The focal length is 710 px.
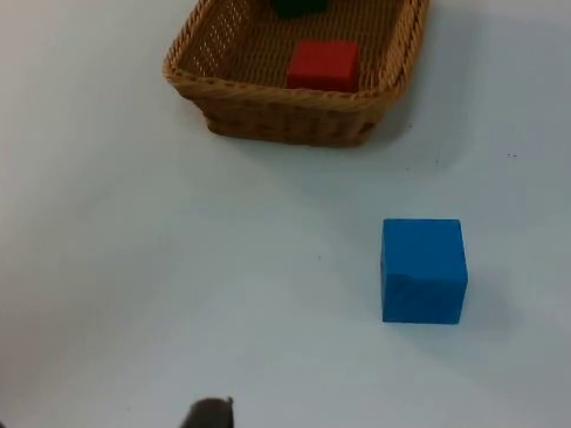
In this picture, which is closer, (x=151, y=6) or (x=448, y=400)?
(x=448, y=400)

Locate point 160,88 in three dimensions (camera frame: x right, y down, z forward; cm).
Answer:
(-11.4, -11.5, 65.9)

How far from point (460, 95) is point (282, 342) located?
0.293 meters

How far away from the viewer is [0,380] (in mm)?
450

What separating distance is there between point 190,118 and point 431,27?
10.00 inches

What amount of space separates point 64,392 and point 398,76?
324mm

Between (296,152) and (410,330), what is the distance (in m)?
0.192

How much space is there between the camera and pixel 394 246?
17.71 inches

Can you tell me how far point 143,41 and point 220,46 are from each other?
0.359ft

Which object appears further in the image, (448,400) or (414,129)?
(414,129)

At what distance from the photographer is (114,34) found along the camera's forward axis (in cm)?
72.5

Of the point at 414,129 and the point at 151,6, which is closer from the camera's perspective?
the point at 414,129

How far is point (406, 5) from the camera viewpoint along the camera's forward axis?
2.120 ft

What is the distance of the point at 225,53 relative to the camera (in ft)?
2.141

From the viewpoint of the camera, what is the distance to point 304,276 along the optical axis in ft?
1.635

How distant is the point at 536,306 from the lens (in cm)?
47.2

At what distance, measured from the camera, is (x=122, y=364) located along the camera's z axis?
0.455m

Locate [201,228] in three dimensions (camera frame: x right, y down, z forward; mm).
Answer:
(-63, 11, 535)

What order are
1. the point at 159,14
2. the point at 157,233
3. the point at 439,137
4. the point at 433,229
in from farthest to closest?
the point at 159,14 > the point at 439,137 > the point at 157,233 > the point at 433,229

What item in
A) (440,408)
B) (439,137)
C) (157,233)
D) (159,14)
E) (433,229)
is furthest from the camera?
(159,14)

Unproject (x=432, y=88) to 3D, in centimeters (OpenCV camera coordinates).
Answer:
(12.8, -11.0, 63.8)

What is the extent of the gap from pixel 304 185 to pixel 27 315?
227mm

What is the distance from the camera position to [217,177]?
1.880 ft
